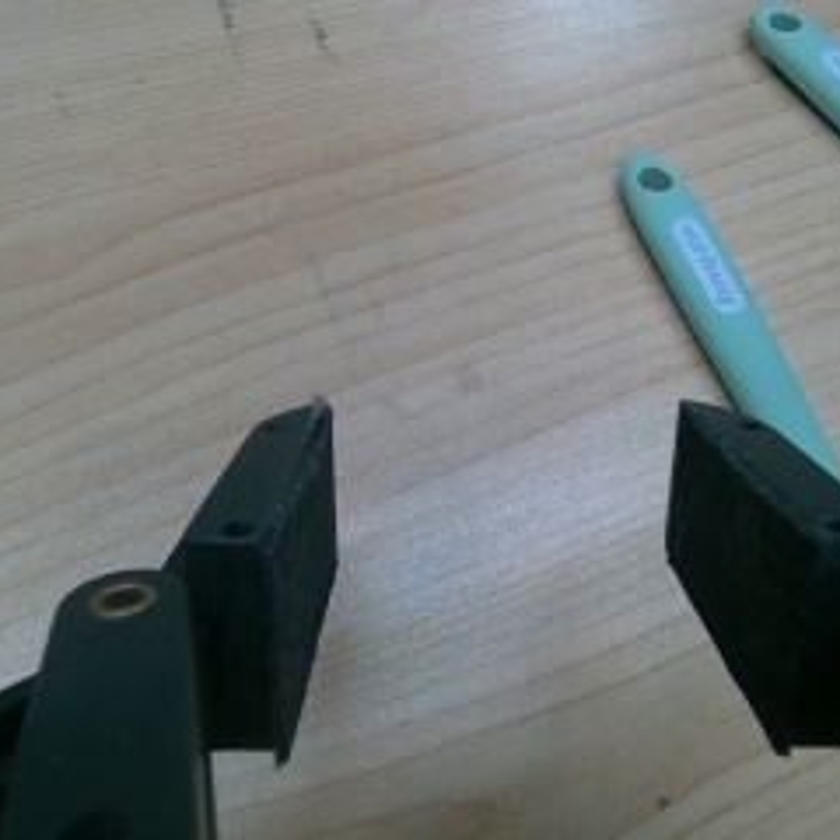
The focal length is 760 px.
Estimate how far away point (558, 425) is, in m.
0.146
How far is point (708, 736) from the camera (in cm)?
12.4
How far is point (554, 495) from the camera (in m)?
0.140
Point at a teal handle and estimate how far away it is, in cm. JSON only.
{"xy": [687, 250], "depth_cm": 15.6}
